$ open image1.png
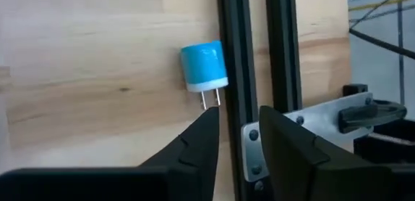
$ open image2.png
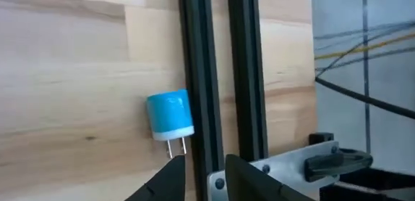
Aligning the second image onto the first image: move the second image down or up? Up.
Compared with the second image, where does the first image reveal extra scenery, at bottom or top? Bottom.
